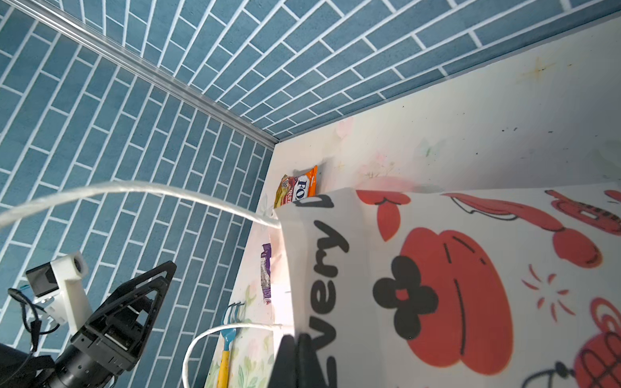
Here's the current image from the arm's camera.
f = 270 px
Q1. Which is nearer in depth, the point at 547,176 or the point at 213,158? Tell me briefly.
A1. The point at 547,176 is nearer the lens.

Q2. Which is nearer in depth, the point at 103,154 or the point at 605,138? Tell me briefly.
A2. The point at 605,138 is nearer the lens.

Q3. Which is nearer in depth, the point at 425,115 or the point at 293,131? Tell me briefly.
A3. The point at 425,115 is nearer the lens.

Q4. Give me the depth of the point at 116,363. Tell me briefly.
A4. Close to 275 millimetres.

